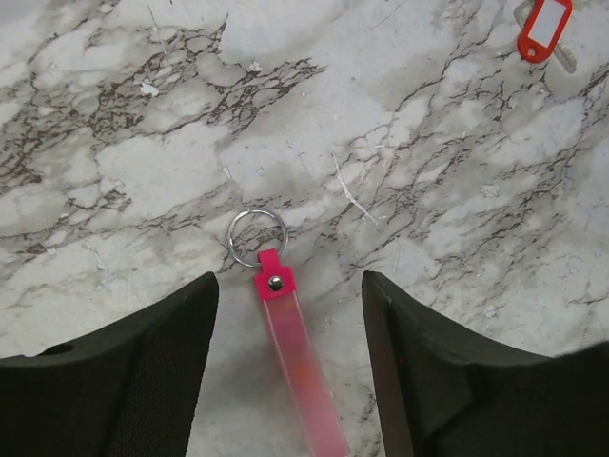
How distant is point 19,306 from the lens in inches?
6.68

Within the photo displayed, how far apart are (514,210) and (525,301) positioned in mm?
52

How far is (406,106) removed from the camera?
209 millimetres

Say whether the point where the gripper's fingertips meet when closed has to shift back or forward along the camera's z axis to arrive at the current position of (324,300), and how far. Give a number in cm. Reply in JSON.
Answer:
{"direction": "forward", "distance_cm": 4.3}

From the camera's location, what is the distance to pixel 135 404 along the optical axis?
7.7cm

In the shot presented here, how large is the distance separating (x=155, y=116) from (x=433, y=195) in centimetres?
15.3

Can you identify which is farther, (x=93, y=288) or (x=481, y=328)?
(x=481, y=328)

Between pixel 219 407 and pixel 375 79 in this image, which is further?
pixel 375 79

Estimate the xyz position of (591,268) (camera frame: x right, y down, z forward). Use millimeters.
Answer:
(168, 21, 218)

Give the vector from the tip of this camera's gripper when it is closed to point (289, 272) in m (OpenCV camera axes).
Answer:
(-0.002, 0.001, 0.036)

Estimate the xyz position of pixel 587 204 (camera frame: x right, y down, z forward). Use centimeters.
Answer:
(16.8, -1.8, 22.2)

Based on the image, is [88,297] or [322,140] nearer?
[88,297]

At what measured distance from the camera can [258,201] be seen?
19.1 centimetres

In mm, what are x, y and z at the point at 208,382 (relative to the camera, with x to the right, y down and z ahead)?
(-48, 72, 180)

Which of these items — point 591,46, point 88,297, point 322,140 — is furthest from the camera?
point 591,46

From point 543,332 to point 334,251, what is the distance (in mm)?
130

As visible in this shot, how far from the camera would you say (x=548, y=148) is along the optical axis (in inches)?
8.71

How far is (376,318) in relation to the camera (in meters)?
0.12

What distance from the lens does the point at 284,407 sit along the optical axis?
0.18 m

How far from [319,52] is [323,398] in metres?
0.18

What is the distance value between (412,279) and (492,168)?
8.1cm

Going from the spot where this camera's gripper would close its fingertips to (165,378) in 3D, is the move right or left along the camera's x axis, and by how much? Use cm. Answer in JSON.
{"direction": "left", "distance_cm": 2.9}

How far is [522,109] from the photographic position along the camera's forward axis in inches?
8.70

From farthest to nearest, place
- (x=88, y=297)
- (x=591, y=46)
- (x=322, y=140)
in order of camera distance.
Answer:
(x=591, y=46) > (x=322, y=140) > (x=88, y=297)

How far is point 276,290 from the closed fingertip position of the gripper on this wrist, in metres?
0.04

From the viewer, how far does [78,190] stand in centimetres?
17.8

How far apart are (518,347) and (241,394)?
153 millimetres
